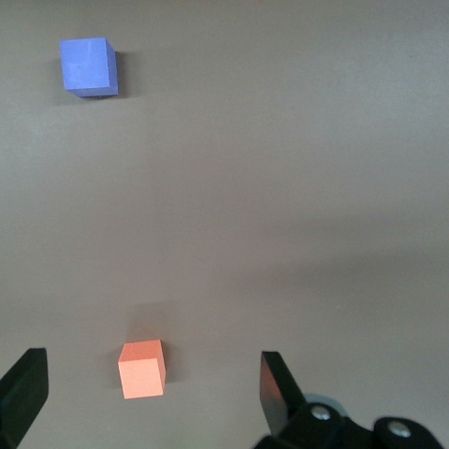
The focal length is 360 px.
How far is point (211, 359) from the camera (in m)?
0.605
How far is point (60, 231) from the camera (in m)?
0.565
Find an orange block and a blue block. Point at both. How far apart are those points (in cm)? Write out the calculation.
Orange block: at (142, 369), depth ≈ 54.4 cm
Blue block: at (88, 60), depth ≈ 45.6 cm
Gap in the image plane ≈ 43.0 cm
Depth gap = 54.4 − 45.6 = 8.8 cm
Straight-line distance = √(gap in the image plane² + depth gap²) = √(43.0² + 8.8²) = 43.9 cm
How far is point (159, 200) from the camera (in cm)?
55.3
